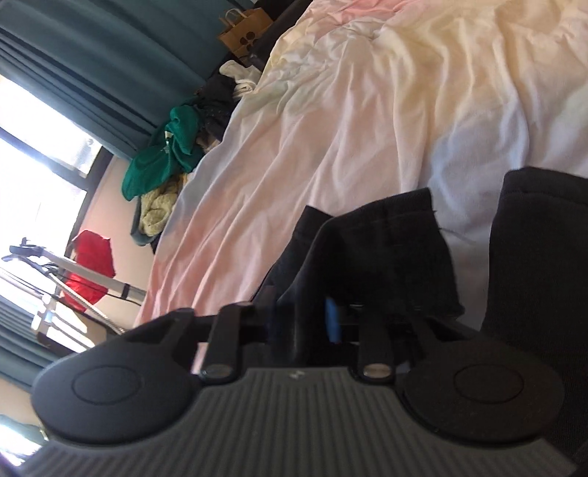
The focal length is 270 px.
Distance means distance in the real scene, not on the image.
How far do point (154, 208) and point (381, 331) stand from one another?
1.425 m

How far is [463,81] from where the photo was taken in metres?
0.216

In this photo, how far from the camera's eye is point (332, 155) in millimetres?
310

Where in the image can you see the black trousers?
(379, 250)

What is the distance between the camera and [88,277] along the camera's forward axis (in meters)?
0.838

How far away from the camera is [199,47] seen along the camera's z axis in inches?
51.83

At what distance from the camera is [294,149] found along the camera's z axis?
365mm

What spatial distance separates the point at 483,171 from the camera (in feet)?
0.564

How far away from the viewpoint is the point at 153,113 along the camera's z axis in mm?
1293

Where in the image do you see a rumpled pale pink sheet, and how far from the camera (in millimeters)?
(368, 121), 290 millimeters

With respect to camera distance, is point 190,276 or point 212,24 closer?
point 190,276

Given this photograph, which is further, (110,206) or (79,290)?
(110,206)

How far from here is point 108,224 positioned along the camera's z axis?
1413 mm

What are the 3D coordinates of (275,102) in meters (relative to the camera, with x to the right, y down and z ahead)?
(-0.043, -0.225, 0.455)

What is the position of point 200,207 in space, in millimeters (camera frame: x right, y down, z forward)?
(-173, -38, 457)

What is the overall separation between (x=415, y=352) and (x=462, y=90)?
264 mm

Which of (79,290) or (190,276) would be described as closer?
(190,276)

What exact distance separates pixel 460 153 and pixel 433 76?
123 millimetres

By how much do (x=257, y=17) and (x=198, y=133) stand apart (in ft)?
2.503
